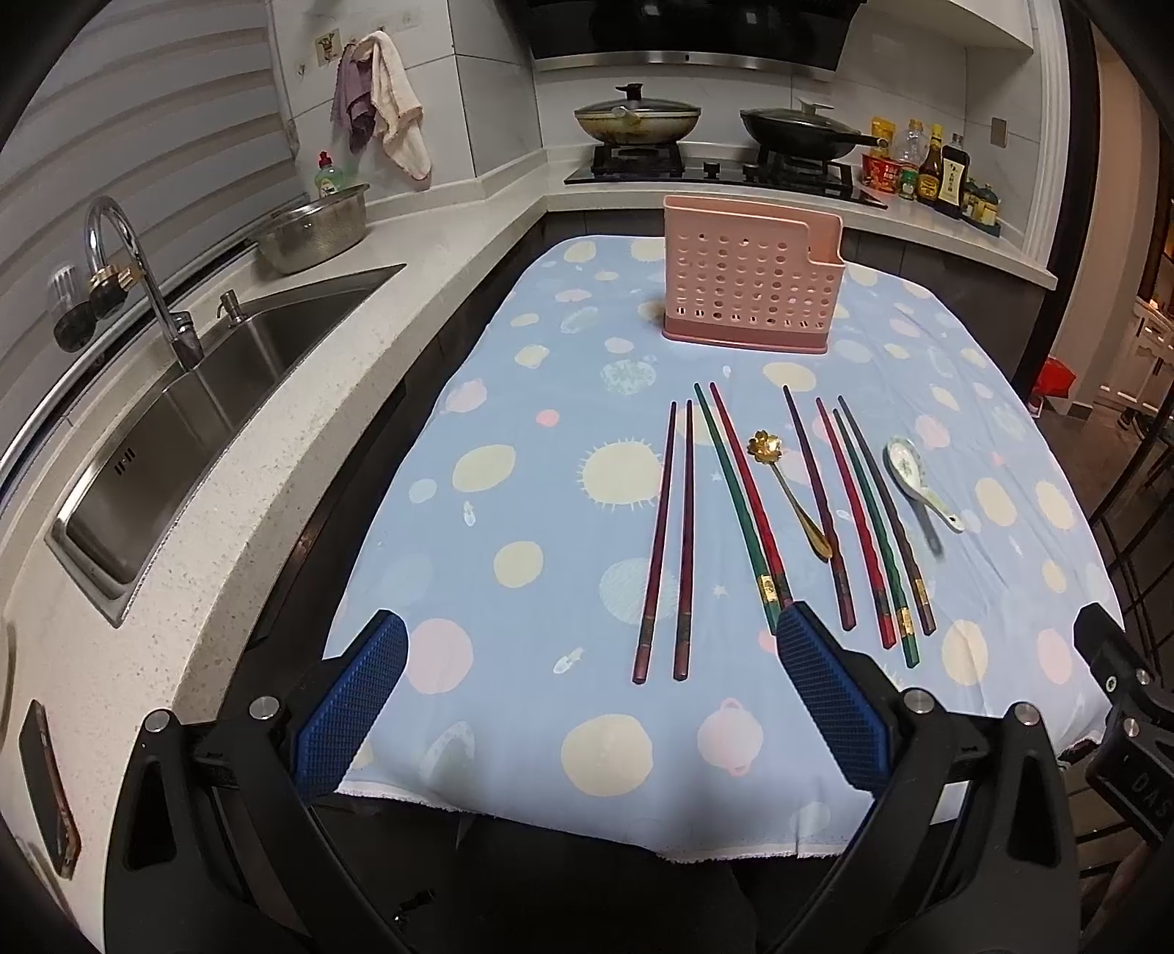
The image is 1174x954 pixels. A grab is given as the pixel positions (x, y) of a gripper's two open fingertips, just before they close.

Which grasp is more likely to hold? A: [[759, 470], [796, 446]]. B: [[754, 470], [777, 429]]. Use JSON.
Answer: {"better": "B", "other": "slips"}

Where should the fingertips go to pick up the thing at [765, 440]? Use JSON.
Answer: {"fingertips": [[758, 470], [772, 427]]}

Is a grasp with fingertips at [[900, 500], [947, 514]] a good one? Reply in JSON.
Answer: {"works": true}

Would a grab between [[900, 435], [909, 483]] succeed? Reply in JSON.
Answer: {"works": false, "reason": "slips"}

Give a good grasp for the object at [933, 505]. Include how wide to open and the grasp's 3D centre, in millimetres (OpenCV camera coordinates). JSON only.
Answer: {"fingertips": [[875, 447], [932, 468]], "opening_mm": 60, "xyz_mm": [271, -16, 318]}

